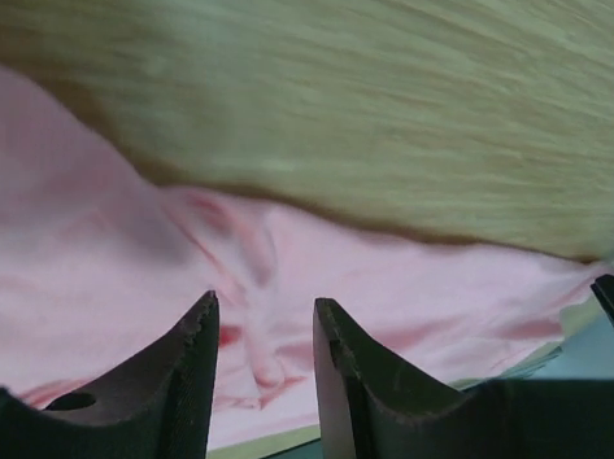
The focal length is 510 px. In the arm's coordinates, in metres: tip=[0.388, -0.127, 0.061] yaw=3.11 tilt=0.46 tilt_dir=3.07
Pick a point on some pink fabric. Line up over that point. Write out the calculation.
Pink fabric: at (26, 263)
Spot straight below the gripper: (226, 224)
Gap right in the picture ~ -0.058 m
Gap up in the picture ~ 0.018 m (measured in the arm's xy plane; from this camera angle, the point appears below the landing spot)
Picture right, in the arm's axes = (cos(yaw), sin(yaw)) = (cos(3.11), sin(3.11)) = (-1.000, 0.032)
Picture up, in the arm's axes = (-sin(yaw), cos(yaw)) = (-0.032, -1.000)
Move = gap right * picture right + gap up * picture up = -0.058 * (-1.000, 0.032) + 0.018 * (-0.032, -1.000) = (0.057, -0.020) m
New position = tip + move = (0.388, -0.127) + (0.057, -0.020) = (0.445, -0.147) m
Distance to move = sqrt(0.057**2 + (-0.020)**2) = 0.060 m
Lined up before moving (within 0.02 m)? 0.060 >= 0.02, so no
